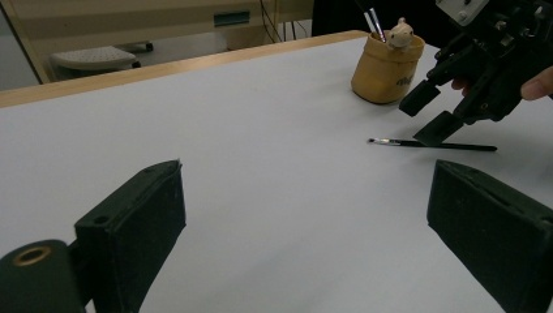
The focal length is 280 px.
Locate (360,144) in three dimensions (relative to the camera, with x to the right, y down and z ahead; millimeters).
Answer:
(93, -14, 316)

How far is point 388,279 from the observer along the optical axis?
0.641ft

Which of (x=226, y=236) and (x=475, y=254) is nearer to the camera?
(x=475, y=254)

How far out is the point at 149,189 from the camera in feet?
0.239

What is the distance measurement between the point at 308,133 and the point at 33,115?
0.310 metres

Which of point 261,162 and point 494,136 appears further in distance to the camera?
point 494,136

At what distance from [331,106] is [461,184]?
0.306 metres

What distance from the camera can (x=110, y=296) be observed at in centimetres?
6.2

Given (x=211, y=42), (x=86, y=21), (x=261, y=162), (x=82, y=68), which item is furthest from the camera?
(x=211, y=42)

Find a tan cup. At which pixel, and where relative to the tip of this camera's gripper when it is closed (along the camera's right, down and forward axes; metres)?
[386,71], offset (0.130, -0.116, 0.245)

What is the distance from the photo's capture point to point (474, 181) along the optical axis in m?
0.076

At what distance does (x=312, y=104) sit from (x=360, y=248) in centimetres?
21.3

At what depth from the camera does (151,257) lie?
0.073 m

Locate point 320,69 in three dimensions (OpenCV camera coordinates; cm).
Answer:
(7.1, -14.3, 46.8)

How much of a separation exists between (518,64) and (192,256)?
0.950 feet

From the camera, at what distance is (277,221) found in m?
0.228

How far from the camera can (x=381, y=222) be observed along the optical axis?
23.4 cm

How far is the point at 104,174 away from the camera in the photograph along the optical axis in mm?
254
